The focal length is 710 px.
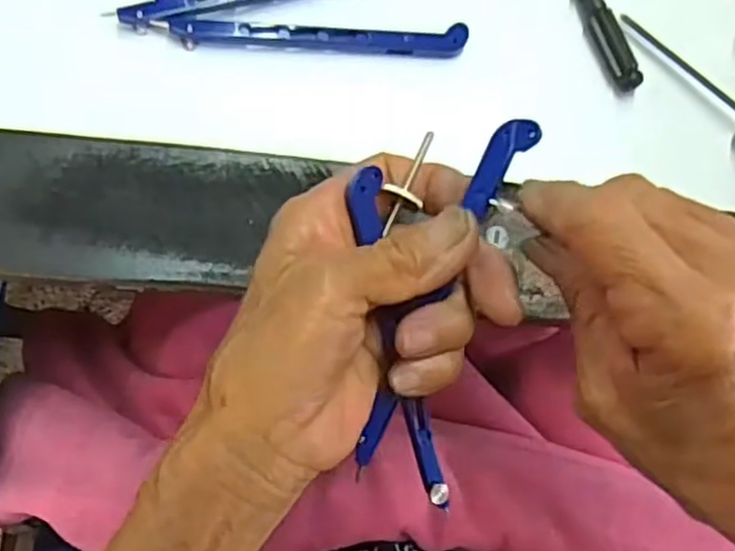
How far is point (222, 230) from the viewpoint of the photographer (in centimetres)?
27.6

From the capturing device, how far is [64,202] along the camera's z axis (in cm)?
26.2

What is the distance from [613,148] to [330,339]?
0.192m

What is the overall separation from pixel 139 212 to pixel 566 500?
230 mm

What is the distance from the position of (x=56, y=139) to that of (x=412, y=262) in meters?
0.145

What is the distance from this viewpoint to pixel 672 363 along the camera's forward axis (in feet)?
0.571

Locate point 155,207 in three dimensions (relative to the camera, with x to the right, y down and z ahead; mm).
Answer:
(-80, -25, 269)

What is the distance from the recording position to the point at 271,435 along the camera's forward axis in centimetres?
20.2

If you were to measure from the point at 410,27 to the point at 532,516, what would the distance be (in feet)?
0.734

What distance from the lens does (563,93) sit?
1.066 feet

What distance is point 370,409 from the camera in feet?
0.757

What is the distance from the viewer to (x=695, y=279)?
0.578ft

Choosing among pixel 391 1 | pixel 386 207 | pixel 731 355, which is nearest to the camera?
pixel 731 355

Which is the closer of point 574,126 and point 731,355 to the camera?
point 731,355

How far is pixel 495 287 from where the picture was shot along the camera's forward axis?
0.723 feet

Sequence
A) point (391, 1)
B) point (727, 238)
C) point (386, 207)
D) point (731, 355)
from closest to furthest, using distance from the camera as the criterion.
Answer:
point (731, 355), point (727, 238), point (386, 207), point (391, 1)

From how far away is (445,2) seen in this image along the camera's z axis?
1.041 feet

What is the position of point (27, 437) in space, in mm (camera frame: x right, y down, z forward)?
(-178, 85, 356)

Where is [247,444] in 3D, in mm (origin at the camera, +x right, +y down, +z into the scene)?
(-35, 50, 202)

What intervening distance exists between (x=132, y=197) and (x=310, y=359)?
0.112 meters

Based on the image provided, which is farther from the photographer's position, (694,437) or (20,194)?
(20,194)

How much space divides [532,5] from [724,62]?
0.317 feet

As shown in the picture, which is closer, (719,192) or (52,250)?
(52,250)
